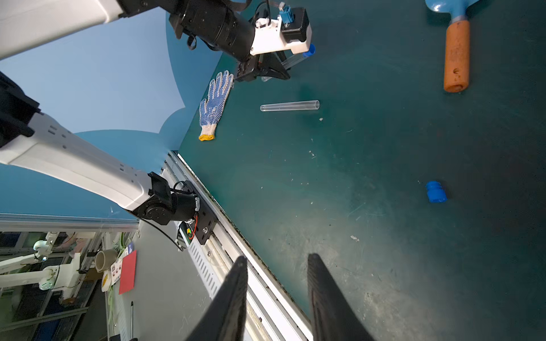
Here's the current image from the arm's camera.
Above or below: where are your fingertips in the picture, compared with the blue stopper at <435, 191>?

The fingertips appear below the blue stopper at <435, 191> in the picture.

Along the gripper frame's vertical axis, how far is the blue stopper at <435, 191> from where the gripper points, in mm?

It's 37 millimeters down.

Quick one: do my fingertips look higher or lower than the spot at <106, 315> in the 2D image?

The fingertips are higher in the 2D image.

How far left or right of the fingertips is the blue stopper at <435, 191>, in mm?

Should be 179 millimeters right.

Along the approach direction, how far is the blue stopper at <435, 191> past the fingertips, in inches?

4.5 inches ahead.

